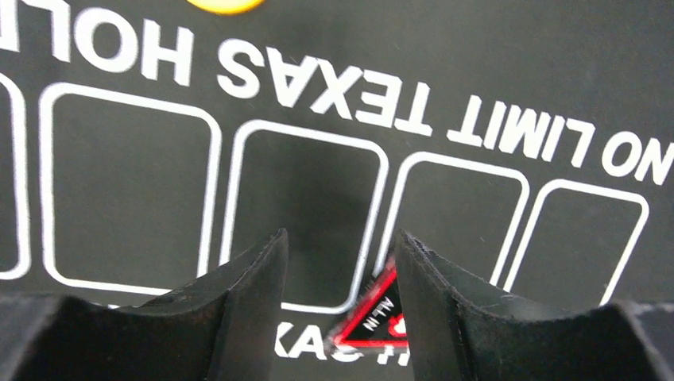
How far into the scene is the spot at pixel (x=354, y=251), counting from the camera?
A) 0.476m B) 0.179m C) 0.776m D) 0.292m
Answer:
B) 0.179m
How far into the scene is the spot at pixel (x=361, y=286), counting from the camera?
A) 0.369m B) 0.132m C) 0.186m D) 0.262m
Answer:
C) 0.186m
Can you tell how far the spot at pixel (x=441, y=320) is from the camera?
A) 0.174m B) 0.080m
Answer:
B) 0.080m
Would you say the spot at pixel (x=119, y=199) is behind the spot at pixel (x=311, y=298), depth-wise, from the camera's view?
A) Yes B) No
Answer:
B) No
